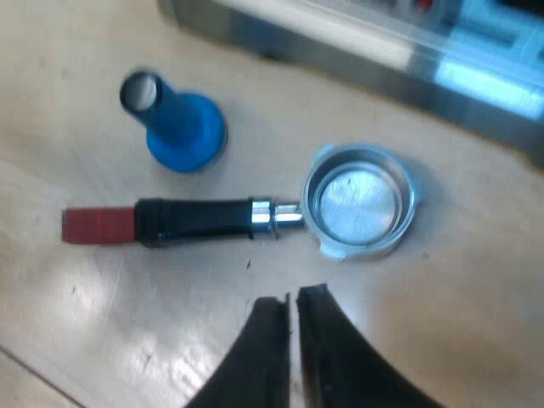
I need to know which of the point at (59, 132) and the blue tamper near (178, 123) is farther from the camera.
The point at (59, 132)
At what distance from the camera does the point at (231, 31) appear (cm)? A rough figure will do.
About 31 cm
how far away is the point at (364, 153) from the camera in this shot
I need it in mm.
About 278 mm
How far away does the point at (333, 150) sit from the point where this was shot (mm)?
About 276 mm
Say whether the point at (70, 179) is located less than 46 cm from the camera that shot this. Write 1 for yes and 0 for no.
1
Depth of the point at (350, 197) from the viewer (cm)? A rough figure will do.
About 29 cm
